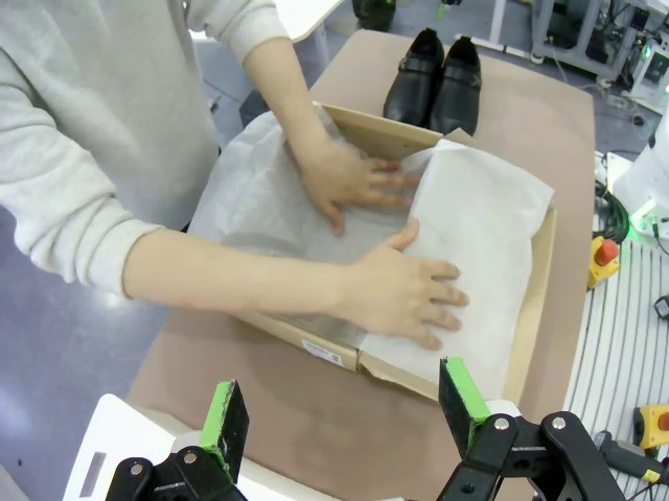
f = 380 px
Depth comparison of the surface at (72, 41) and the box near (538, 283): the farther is the box near (538, 283).
